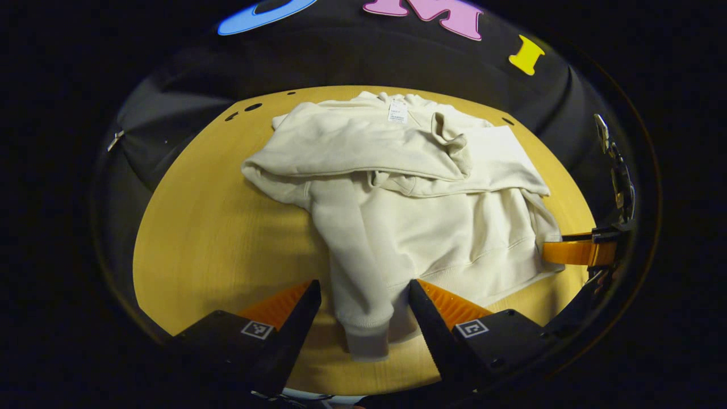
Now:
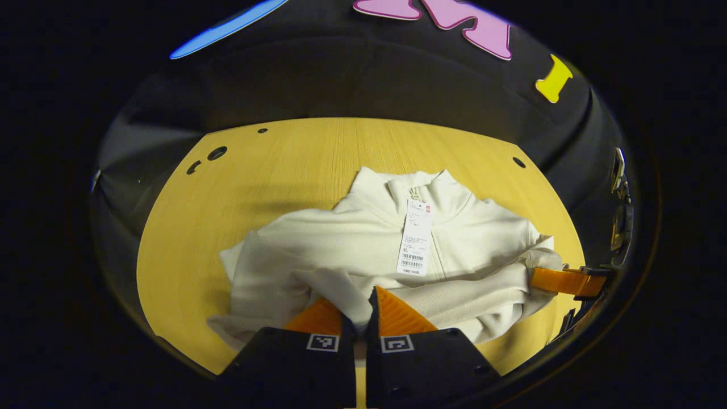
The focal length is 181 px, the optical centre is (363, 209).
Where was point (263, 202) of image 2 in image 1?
hidden
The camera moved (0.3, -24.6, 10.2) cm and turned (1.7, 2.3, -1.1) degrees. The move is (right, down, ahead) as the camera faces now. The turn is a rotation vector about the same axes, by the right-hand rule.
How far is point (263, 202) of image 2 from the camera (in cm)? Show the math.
Match in image 1: hidden, so can't triangulate
Depth by eye: about 24.6 cm
